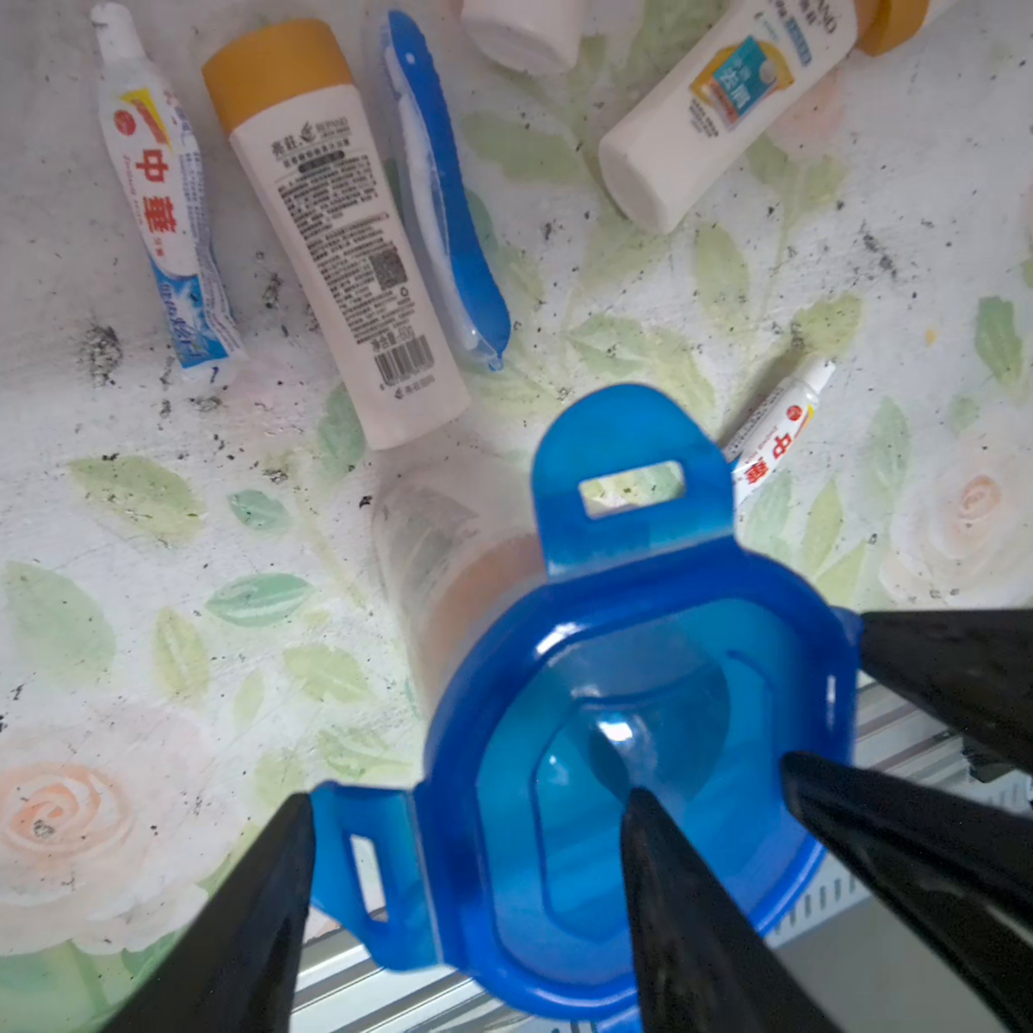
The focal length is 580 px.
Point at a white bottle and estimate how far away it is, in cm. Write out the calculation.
Location: (337, 241)
Opposite edges: (287, 255), (396, 208)
Apparent span = √((396 - 287)² + (255 - 208)²) = 119 px
Real span ≈ 3.7 cm
Depth = focal length × real span / apparent span = 580 × 3.7 / 119 = 18.0 cm
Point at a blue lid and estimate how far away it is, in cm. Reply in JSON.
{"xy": [631, 733], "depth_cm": 10.1}
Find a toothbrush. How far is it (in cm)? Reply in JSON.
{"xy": [443, 196], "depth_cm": 19.2}
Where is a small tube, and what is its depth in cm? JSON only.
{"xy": [166, 207], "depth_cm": 17.1}
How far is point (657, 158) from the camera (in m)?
0.199
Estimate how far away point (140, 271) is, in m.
0.187
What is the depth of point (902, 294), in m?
0.271
